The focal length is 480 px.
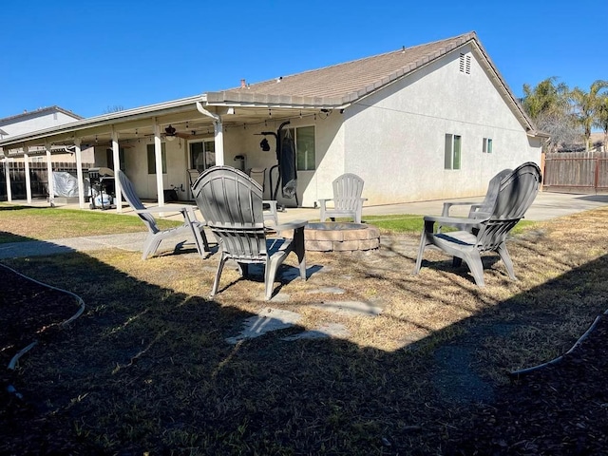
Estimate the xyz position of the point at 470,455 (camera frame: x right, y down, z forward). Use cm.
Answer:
(67, 91, 191)

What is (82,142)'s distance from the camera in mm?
19781

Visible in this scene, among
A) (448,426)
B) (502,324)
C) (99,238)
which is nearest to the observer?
(448,426)

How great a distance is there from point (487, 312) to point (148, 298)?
287cm

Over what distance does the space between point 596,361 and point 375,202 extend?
11.2 m

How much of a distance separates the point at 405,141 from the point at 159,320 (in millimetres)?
12176

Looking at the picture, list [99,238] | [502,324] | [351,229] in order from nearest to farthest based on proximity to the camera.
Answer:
[502,324] < [351,229] < [99,238]

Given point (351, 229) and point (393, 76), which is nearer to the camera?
point (351, 229)

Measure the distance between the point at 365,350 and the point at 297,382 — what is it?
60 cm

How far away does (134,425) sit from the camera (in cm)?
218

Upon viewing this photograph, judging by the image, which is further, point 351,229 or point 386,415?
point 351,229

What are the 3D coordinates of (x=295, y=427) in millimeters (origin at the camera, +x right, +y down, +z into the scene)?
(-36, 896, 2158)

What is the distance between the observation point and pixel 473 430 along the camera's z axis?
2.08 meters

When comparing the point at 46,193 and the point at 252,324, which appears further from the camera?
the point at 46,193

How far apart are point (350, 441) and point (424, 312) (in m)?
1.93

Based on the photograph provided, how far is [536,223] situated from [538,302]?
5.93 metres

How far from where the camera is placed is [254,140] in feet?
48.1

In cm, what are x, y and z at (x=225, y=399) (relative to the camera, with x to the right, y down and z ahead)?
(-39, 86, 241)

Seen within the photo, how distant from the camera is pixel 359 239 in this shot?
6340 mm

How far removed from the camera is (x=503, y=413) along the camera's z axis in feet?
7.23

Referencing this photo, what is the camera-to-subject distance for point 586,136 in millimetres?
33281

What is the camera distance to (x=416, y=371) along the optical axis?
2695 mm

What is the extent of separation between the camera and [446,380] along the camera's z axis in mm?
2592
